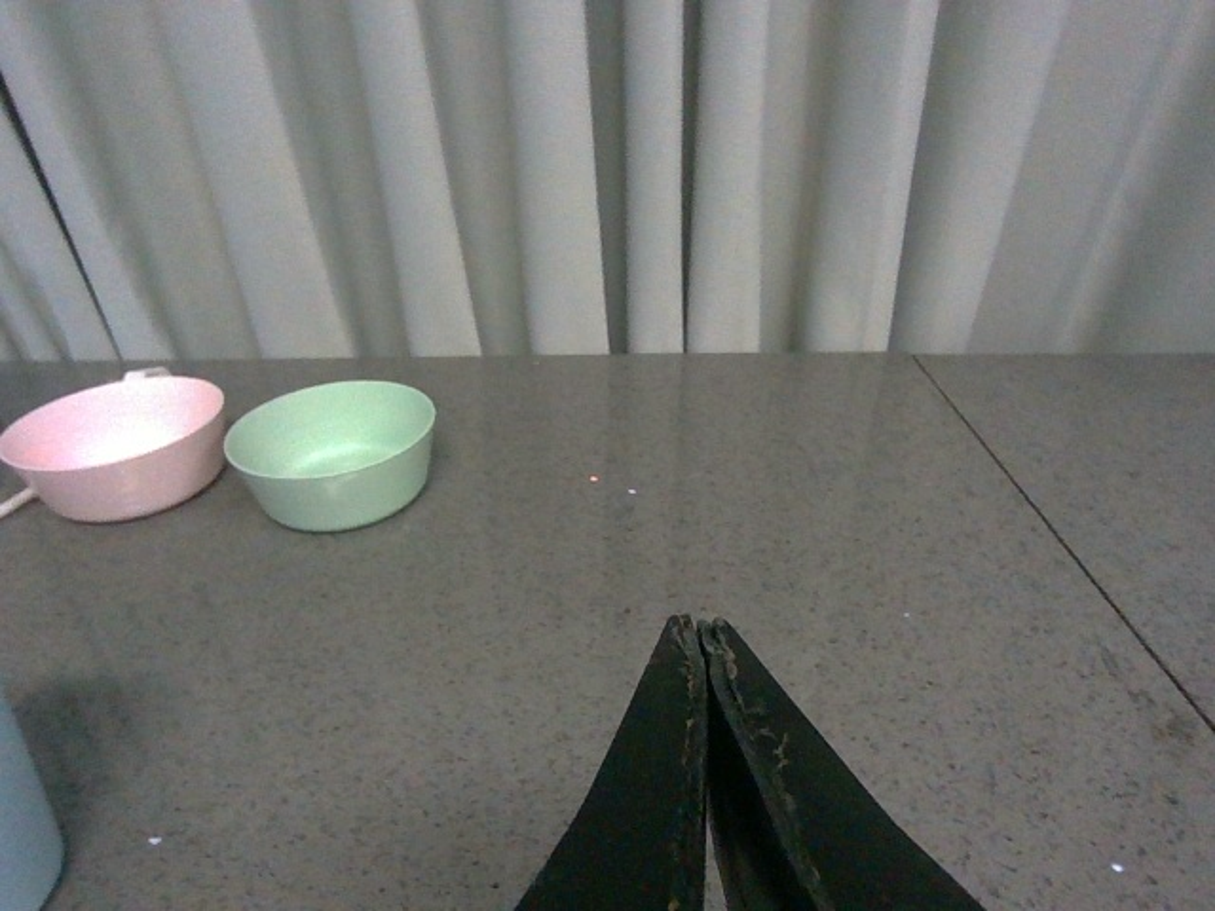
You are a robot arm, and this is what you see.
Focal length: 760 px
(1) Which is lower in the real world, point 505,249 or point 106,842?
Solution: point 106,842
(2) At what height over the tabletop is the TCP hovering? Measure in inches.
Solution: about 7.3 inches
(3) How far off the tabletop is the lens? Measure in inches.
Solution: about 10.1 inches
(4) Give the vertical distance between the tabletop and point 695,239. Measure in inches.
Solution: about 3.7 inches
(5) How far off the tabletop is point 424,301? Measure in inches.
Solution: about 1.8 inches
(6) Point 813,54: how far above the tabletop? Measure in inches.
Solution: about 8.8 inches
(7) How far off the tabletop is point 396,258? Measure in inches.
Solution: about 3.2 inches
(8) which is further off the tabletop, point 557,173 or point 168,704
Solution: point 557,173
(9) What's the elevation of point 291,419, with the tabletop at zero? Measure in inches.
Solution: about 1.3 inches
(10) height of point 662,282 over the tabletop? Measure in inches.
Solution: about 2.4 inches
